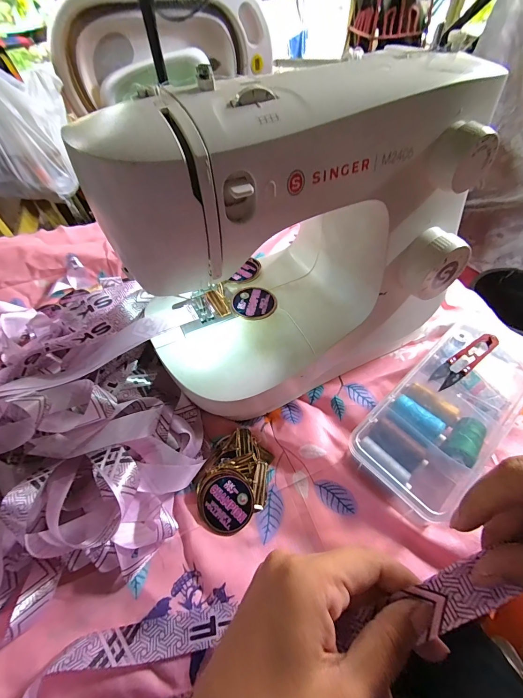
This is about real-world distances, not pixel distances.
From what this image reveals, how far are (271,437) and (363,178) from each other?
25.7cm

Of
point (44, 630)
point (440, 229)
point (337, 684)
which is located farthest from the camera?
point (440, 229)

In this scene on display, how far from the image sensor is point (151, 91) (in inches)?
8.15

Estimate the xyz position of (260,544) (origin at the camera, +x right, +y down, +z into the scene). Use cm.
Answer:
(-0.1, 18.0, 29.3)

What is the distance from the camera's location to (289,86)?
21.2 centimetres

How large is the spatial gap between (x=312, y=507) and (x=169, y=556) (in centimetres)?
13.8

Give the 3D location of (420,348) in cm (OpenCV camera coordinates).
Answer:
(20.9, 0.0, 41.7)

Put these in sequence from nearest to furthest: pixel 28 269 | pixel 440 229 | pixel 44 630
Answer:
pixel 44 630, pixel 440 229, pixel 28 269

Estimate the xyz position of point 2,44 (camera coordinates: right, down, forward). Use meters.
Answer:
(-0.920, -1.078, 1.125)

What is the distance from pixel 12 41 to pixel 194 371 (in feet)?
5.38

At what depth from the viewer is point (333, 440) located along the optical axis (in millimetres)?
343

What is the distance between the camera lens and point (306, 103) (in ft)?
0.68

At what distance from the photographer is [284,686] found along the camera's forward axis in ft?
0.41

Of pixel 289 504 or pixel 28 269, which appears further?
pixel 28 269

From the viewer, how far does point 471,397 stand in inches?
14.21

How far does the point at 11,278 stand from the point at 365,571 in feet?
2.02

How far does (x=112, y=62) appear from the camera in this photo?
1.25 m

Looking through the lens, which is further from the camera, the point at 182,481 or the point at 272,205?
the point at 182,481

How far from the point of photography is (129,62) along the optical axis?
4.144 feet

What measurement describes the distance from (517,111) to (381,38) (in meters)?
0.71

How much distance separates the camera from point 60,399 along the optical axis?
315 mm

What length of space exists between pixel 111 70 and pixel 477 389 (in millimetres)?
1680

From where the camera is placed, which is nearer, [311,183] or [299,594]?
[299,594]
